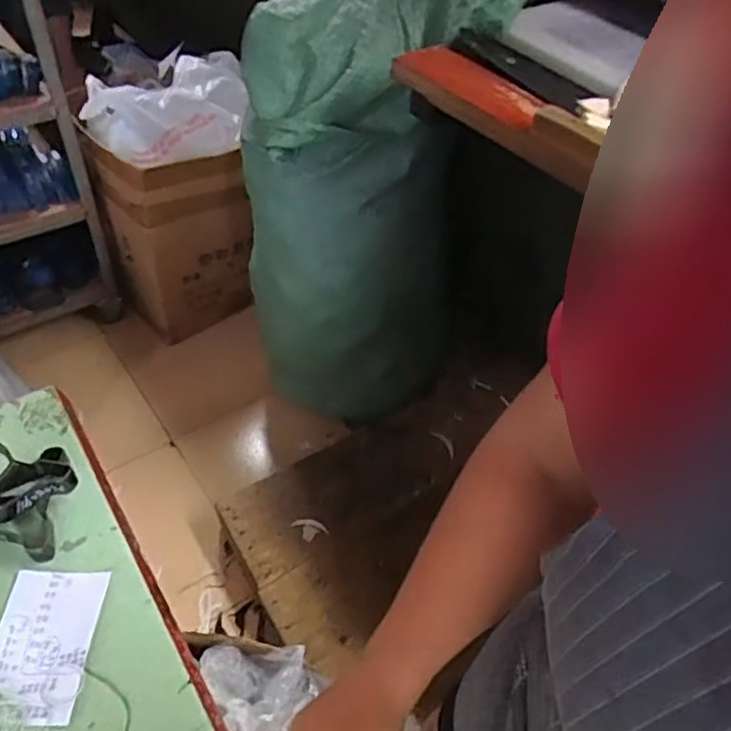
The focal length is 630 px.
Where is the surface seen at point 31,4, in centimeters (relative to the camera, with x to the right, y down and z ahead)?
(-63.6, -68.7, 119.6)

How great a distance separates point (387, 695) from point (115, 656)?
36.6 cm

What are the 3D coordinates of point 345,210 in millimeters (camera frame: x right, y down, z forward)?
(-43, -343, 1390)

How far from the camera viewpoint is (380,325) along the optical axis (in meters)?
1.448

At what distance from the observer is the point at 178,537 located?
5.055ft

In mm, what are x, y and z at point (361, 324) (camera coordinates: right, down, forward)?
(-9, -94, 1431)

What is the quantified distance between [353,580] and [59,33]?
5.971 feet

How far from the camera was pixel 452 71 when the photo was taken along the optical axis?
3.139 ft

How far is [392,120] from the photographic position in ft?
3.905

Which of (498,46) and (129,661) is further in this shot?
(498,46)

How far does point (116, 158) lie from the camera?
1515 mm

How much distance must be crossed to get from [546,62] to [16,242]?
4.569 feet

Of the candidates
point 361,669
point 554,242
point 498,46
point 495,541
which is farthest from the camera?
point 554,242

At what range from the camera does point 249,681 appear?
0.913 metres

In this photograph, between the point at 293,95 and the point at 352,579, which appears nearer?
the point at 293,95

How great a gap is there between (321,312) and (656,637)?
124.3 centimetres

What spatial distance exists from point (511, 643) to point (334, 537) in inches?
37.57

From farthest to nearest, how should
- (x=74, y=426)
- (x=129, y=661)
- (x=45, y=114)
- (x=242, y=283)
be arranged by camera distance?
(x=242, y=283)
(x=45, y=114)
(x=74, y=426)
(x=129, y=661)

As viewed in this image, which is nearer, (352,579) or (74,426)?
(74,426)

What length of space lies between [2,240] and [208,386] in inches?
26.71

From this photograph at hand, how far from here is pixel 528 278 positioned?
1.399 meters

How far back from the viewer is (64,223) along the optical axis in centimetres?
166.3

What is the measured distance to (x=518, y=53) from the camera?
3.381 feet
